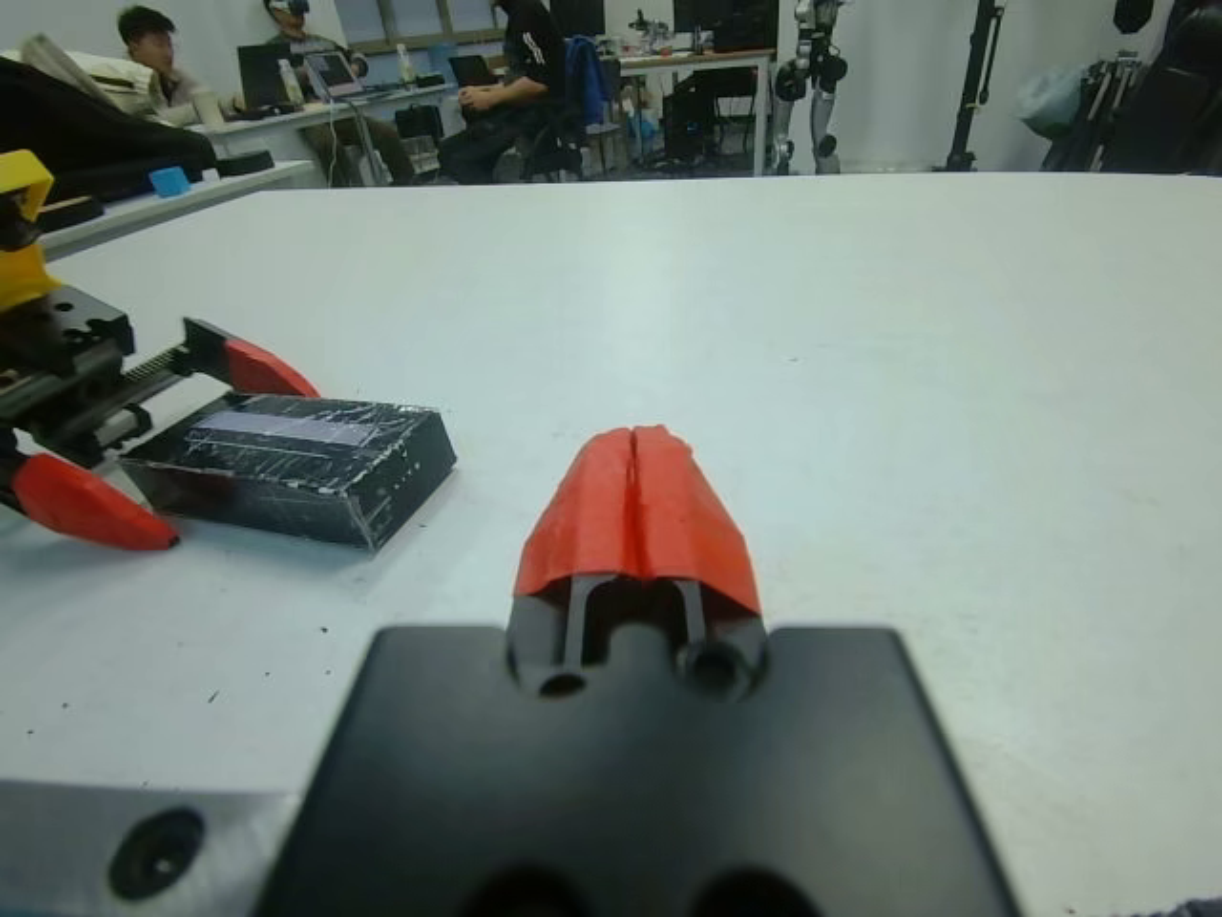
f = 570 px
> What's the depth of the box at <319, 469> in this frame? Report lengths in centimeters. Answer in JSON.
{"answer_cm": 19.6}
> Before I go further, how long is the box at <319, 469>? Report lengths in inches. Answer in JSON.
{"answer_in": 4.7}
